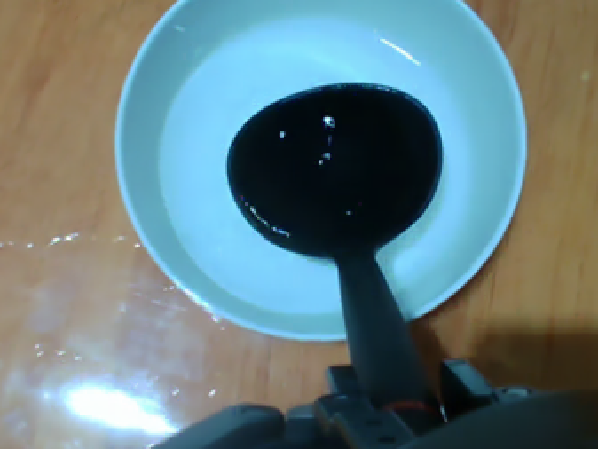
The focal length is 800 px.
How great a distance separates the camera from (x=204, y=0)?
1.212 feet

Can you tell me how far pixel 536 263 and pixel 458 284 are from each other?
0.105 meters

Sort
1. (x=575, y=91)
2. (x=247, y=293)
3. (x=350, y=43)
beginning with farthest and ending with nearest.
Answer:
1. (x=575, y=91)
2. (x=350, y=43)
3. (x=247, y=293)

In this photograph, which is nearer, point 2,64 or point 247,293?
point 247,293

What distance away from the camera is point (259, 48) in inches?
16.30

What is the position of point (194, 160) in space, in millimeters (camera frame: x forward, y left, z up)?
(405, 53, 33)

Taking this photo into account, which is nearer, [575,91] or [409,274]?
[409,274]

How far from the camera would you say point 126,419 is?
0.405 m

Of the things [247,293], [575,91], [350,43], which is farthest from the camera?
[575,91]

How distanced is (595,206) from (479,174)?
86 millimetres

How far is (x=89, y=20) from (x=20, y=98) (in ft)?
0.192

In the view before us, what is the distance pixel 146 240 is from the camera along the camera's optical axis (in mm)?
339

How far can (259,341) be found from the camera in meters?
0.415

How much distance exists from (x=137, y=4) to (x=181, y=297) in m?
0.168

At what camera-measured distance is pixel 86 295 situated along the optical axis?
41.6 cm

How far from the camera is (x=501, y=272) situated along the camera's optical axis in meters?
0.426

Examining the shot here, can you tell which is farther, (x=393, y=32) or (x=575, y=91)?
(x=575, y=91)

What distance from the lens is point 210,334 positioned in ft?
1.361

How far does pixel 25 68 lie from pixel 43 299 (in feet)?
0.423

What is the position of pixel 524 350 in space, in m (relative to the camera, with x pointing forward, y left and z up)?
(0.420, -0.115, -0.064)

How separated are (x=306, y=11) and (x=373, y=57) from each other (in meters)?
0.043

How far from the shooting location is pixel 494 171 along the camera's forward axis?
0.374 meters

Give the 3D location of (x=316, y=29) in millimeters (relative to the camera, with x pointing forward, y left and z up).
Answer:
(414, -9, 101)
